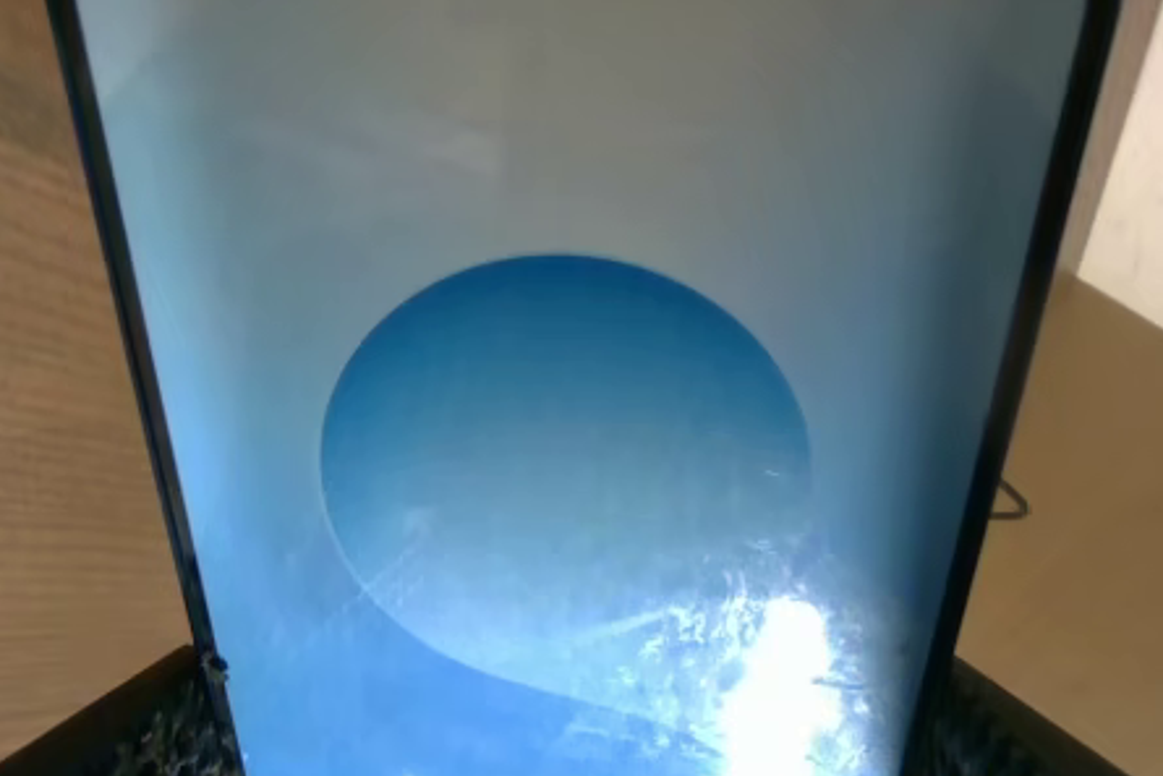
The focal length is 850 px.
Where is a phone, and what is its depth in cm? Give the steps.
Position in the image: (584, 202)
Opposite edges: (139, 397), (1017, 397)
Apparent span = 1017 - 139 = 878 px
True span: about 7.5 cm
Distance = focal length * true span / apparent span = 850 * 7.5 / 878 = 7.3 cm
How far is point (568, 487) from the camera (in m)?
0.076
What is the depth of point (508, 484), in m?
0.076
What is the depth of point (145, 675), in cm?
8.2
